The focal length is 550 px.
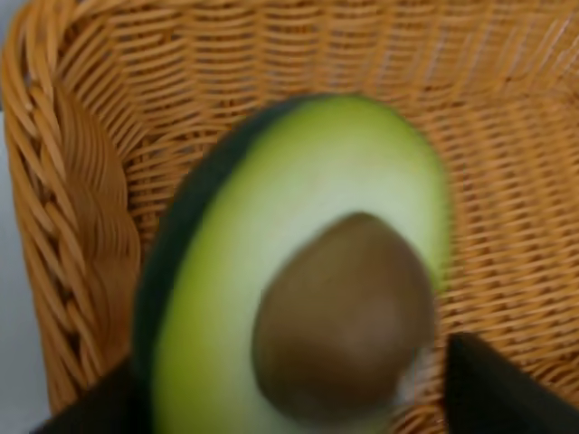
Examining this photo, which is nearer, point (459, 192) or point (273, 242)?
point (273, 242)

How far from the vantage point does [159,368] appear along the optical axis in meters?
0.080

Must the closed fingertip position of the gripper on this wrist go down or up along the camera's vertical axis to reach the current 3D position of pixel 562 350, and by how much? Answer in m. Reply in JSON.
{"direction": "down", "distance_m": 0.031}

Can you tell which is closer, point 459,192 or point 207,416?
point 207,416

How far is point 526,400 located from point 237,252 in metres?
0.053

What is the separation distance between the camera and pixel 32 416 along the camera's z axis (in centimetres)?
18.7

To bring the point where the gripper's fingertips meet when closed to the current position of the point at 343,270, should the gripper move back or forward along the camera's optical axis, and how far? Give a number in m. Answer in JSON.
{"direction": "back", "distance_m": 0.041}

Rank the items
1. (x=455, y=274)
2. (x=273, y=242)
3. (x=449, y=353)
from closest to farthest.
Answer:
(x=273, y=242)
(x=449, y=353)
(x=455, y=274)

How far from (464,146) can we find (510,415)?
0.642ft

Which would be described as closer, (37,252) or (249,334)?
(249,334)

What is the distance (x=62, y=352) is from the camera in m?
0.131

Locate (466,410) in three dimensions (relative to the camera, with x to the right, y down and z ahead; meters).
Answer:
(0.033, 0.036, 0.105)

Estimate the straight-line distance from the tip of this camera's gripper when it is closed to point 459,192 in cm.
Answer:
16.1

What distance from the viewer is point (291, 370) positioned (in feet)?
0.269

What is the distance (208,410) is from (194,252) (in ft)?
0.075

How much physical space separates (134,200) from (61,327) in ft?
0.277

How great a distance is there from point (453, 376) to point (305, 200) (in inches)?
2.12

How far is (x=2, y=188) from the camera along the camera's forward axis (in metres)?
0.197

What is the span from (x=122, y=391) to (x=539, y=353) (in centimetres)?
21.9

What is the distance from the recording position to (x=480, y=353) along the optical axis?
0.107m

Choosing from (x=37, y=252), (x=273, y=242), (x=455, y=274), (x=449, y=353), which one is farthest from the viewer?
(x=455, y=274)

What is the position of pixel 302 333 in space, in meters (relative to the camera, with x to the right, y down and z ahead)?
(0.001, 0.017, 0.081)

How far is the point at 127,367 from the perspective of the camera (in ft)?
0.330

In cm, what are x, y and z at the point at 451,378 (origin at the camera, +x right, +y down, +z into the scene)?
(3.2, 3.2, 11.1)

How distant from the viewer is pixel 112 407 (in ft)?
0.290

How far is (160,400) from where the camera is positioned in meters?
0.082

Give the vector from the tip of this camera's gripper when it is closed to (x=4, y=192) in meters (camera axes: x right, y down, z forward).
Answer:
(-0.106, -0.040, 0.073)
